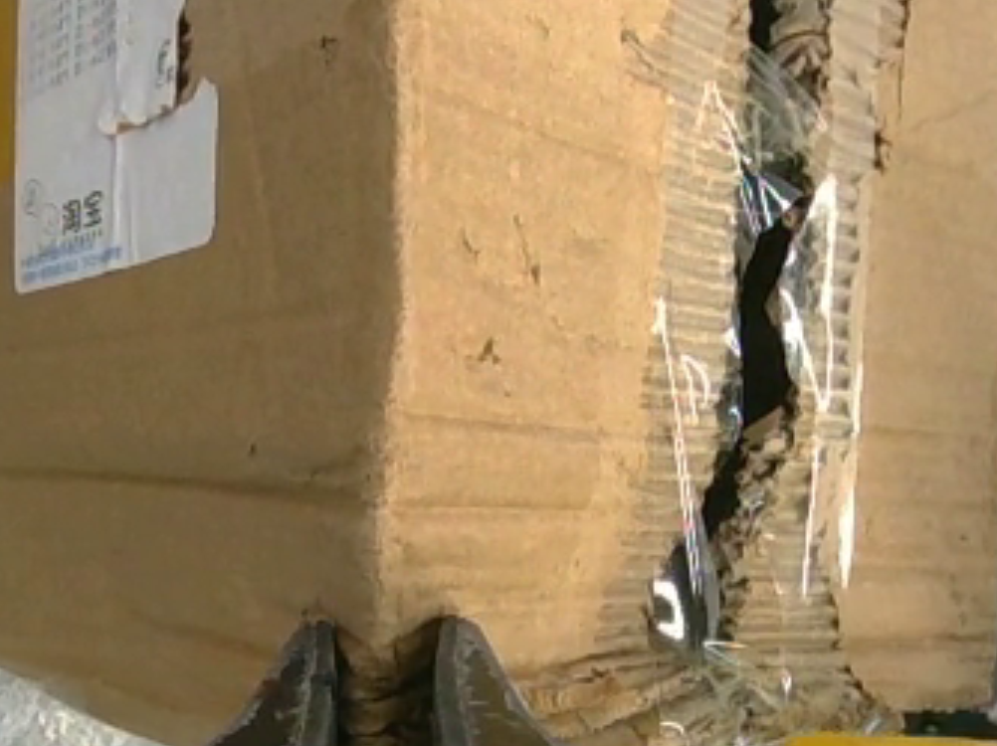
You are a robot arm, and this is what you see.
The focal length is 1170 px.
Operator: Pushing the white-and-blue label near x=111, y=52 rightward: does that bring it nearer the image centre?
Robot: Yes.
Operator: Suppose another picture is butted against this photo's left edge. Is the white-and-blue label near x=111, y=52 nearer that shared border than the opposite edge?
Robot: Yes.
